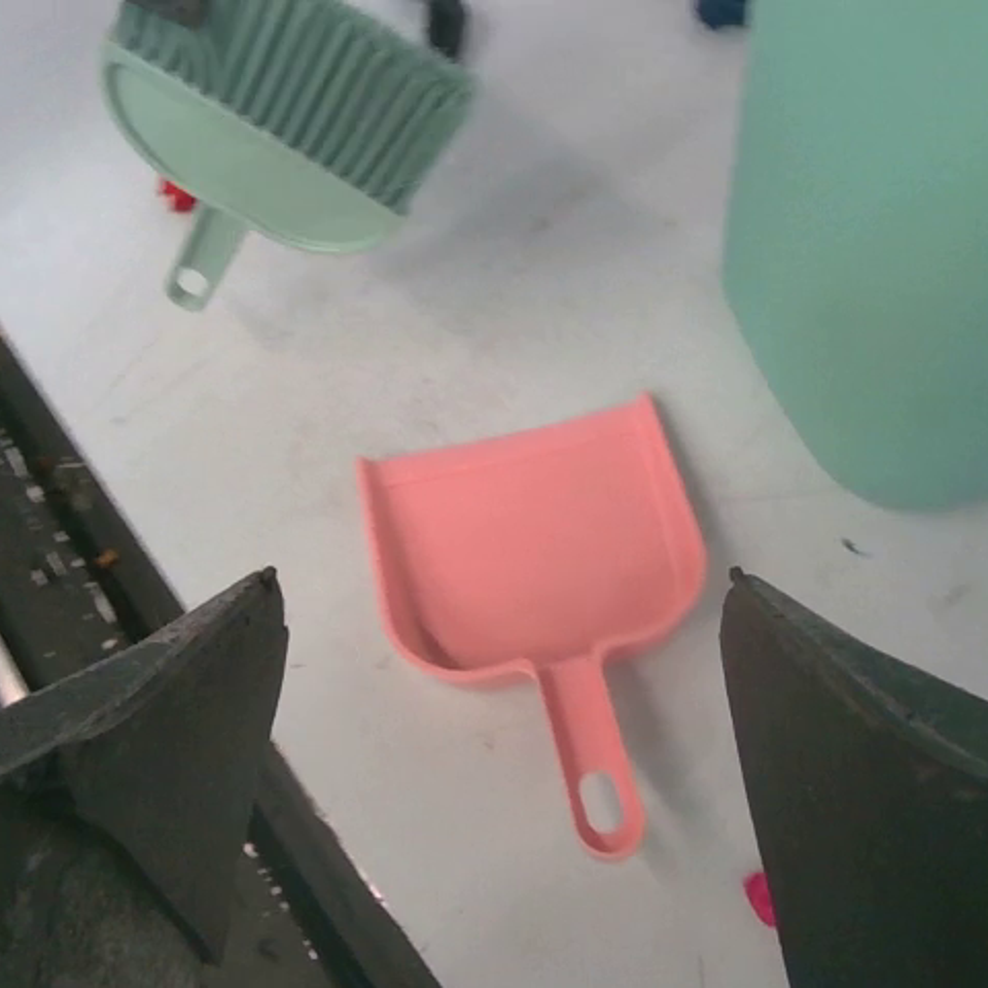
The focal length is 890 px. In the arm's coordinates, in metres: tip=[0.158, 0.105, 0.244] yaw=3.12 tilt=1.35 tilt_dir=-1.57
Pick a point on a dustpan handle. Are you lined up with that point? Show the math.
Dustpan handle: pixel (587, 772)
Spot straight below the gripper: (557, 790)
Offset right in the image ~ 0.013 m
Offset up in the image ~ 0.002 m
Image right, in the arm's axes = (cos(yaw), sin(yaw)) = (cos(3.12), sin(3.12)) = (-1.000, 0.022)
Image up, in the arm's axes = (-sin(yaw), cos(yaw)) = (-0.022, -1.000)
Move = offset right * image right + offset up * image up = 0.013 * (-1.000, 0.022) + 0.002 * (-0.022, -1.000) = (-0.013, -0.002) m
Target = tip + move = (0.158, 0.105) + (-0.013, -0.002) = (0.145, 0.103) m
Distance to move = sqrt((-0.013)**2 + (-0.002)**2) = 0.013 m
Lined up (within 0.02 m)? 0.013 < 0.02, so yes
